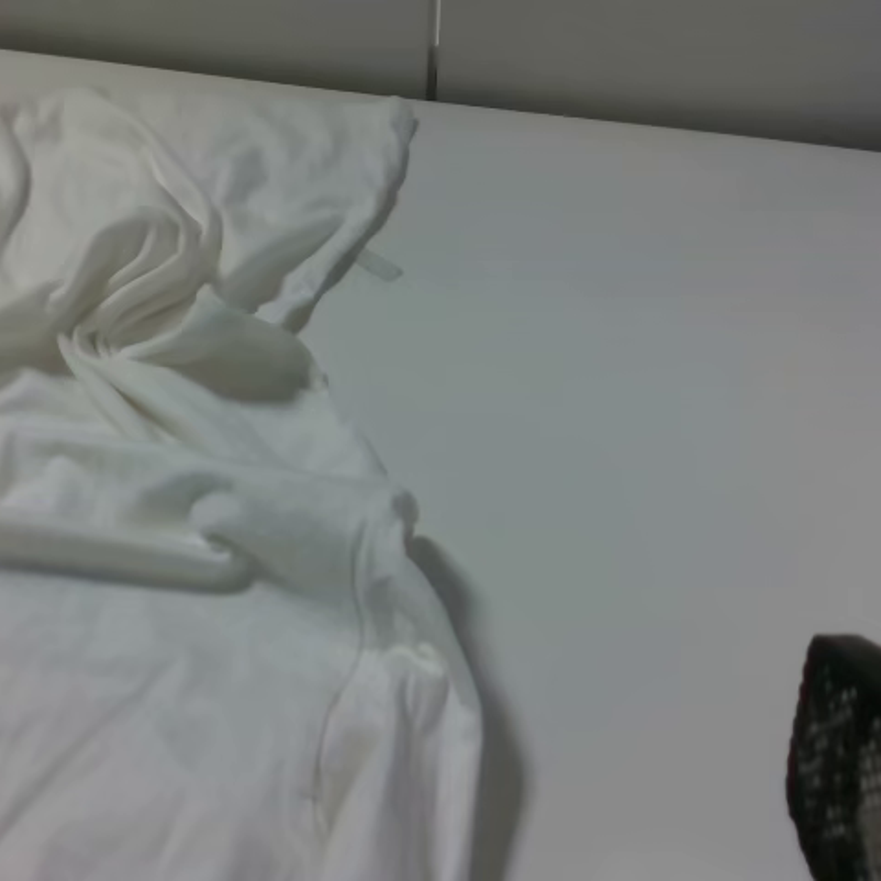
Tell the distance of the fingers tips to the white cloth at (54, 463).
I'd put it at 0.325 m.

